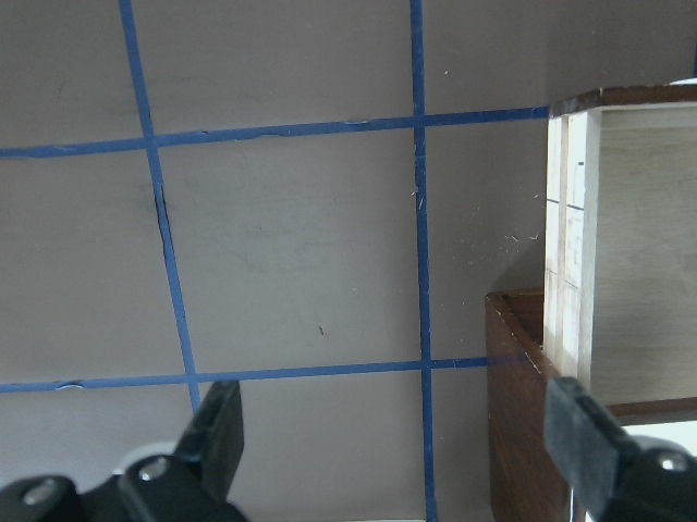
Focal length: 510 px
**Question:** What's the range from the camera to the point at (326, 288)?
**Answer:** 48.6 centimetres, roughly.

**Question:** how far between the point at (511, 345) and the point at (166, 417)
**Answer:** I get 35.6 centimetres.

**Question:** From the camera's point of view, is the point at (151, 235) more than 30 centimetres away? Answer yes or no.
**Answer:** Yes.

**Question:** What is the depth value of the point at (166, 417)?
**Answer:** I'd estimate 52.8 centimetres.

**Question:** How far away does the point at (460, 209) sit from the point where this was shot?
**Answer:** About 46.4 centimetres from the camera.

**Question:** Find the depth of the point at (412, 214).
**Answer:** Its depth is about 46.6 centimetres.

**Question:** Does the point at (511, 345) sit beyond the 26 centimetres mark from the camera? Answer yes or no.
**Answer:** Yes.

